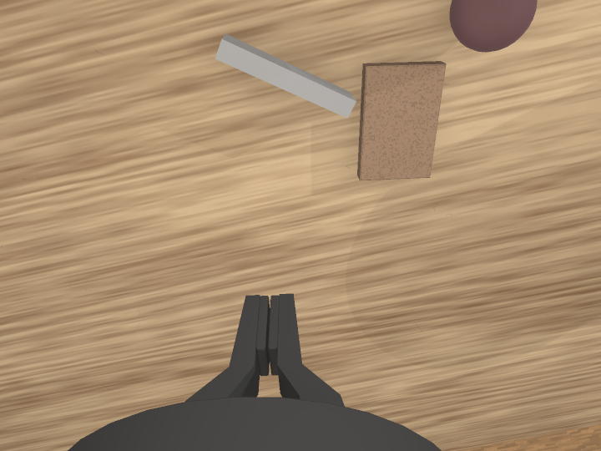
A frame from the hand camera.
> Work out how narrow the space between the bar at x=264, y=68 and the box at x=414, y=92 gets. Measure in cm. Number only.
0.7
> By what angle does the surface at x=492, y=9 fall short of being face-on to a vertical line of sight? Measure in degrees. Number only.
23
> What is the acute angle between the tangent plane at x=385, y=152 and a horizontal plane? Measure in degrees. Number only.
0
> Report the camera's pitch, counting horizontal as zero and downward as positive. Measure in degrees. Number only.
60
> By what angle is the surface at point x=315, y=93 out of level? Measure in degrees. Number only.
0
